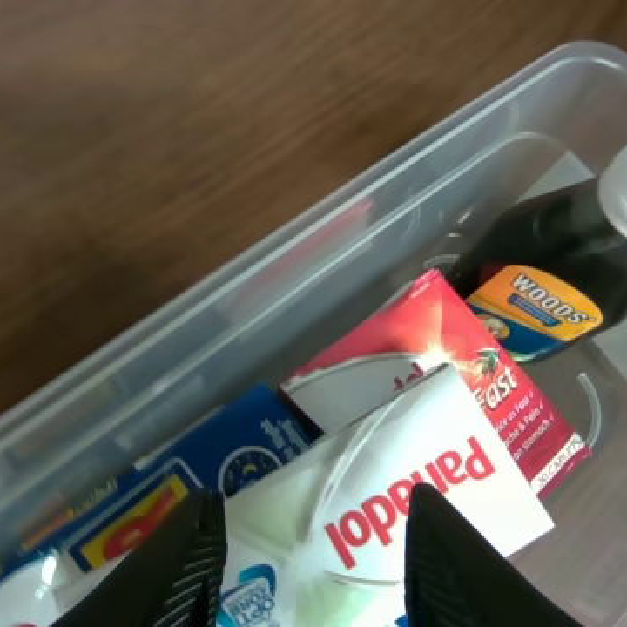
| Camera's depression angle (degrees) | 69 |
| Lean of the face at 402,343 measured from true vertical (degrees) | 81 |
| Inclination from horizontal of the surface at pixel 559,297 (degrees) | 80 |
